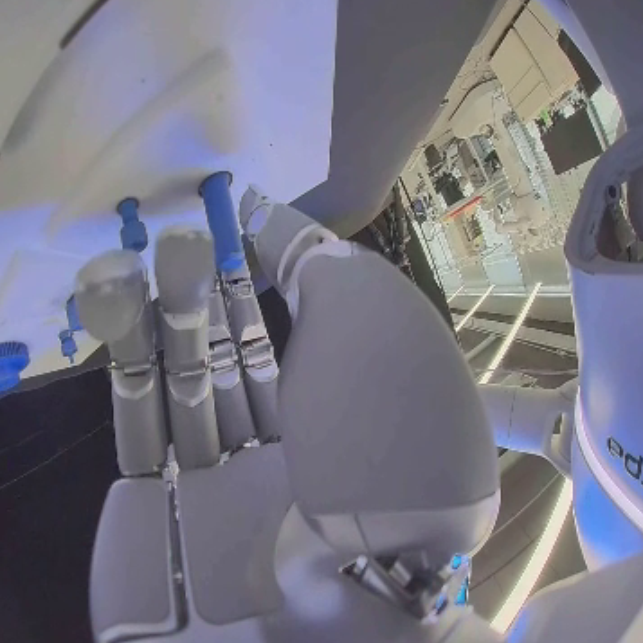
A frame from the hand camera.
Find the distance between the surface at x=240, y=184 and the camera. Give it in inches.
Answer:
5.7in.
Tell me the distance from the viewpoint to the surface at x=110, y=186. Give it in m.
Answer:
0.074m.
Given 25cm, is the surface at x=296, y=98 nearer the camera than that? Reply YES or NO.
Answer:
YES.
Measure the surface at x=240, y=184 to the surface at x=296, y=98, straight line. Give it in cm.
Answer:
6.0cm.
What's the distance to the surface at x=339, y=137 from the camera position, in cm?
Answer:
17.1cm.
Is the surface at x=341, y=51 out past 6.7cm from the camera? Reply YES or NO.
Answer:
YES.
